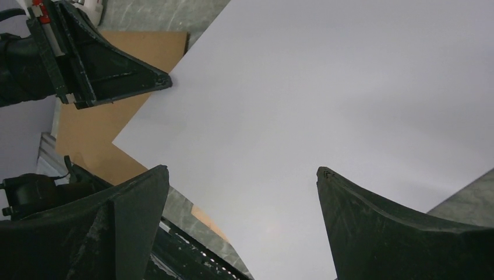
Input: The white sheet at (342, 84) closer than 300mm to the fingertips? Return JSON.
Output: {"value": true}
